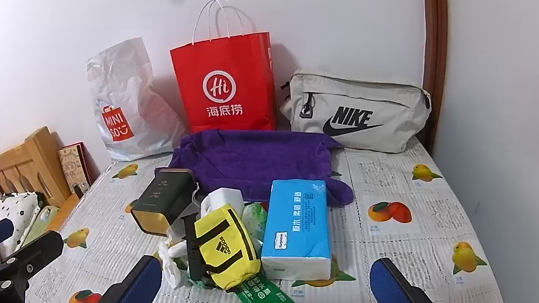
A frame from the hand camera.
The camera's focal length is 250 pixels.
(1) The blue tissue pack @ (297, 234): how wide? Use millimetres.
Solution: 83 millimetres
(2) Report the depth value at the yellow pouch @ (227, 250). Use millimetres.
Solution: 318 millimetres
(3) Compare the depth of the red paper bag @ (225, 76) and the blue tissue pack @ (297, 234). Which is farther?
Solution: The red paper bag
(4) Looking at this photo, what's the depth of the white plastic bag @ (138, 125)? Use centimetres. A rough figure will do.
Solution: 55 centimetres
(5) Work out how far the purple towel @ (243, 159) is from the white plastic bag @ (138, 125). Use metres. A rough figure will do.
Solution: 0.28 metres
